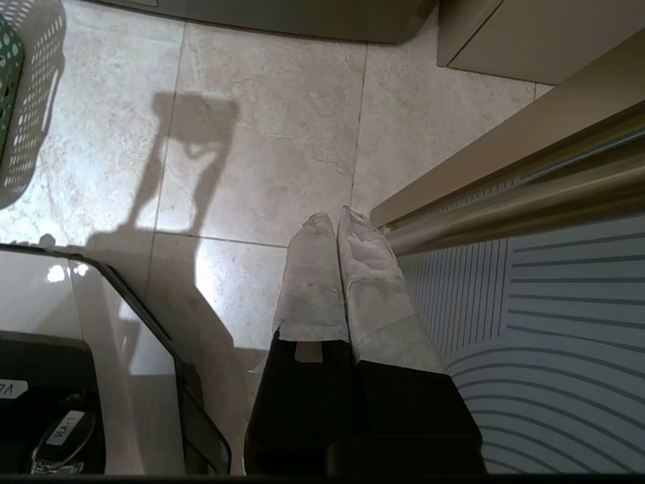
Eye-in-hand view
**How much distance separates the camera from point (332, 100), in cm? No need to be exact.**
Depth: 79cm.

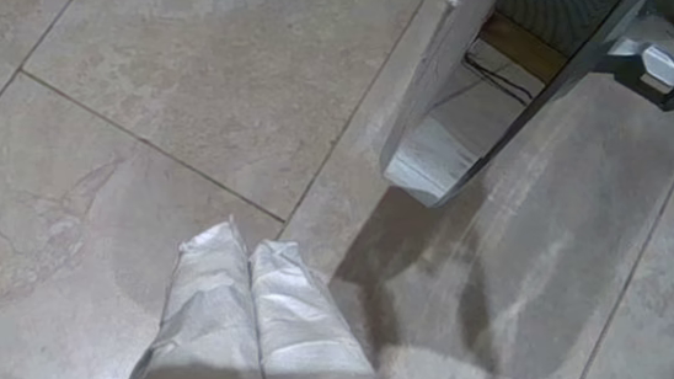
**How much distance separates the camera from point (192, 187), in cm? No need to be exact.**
Depth: 83cm.

